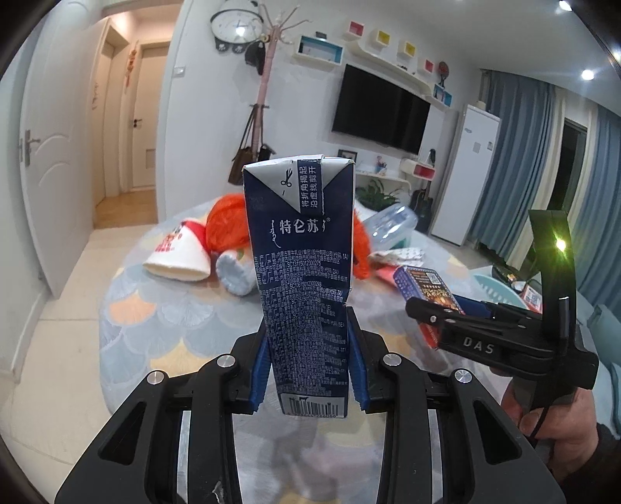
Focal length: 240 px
[INFO] greater camera distance (the white paper cup, the dark blue milk carton): white paper cup
[INFO] the dark blue milk carton est. width (cm): 3
